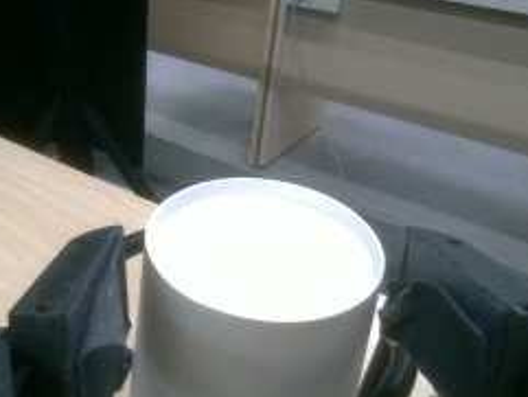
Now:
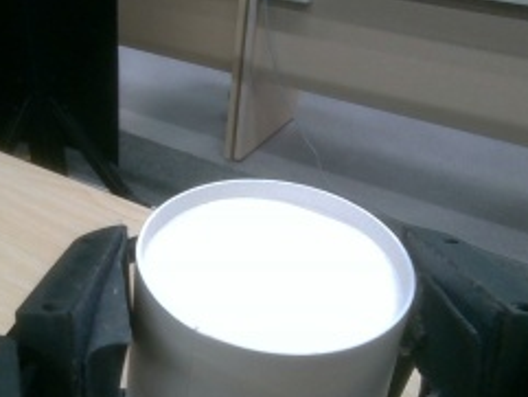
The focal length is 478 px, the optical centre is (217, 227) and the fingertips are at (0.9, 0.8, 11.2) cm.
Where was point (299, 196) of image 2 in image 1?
[293, 194]
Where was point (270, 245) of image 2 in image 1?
[262, 239]
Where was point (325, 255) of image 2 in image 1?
[310, 249]
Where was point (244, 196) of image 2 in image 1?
[244, 192]
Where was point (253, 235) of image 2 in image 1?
[247, 229]
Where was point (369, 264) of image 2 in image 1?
[348, 253]
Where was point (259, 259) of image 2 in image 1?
[251, 250]
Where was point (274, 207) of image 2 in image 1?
[270, 206]
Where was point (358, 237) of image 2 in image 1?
[342, 231]
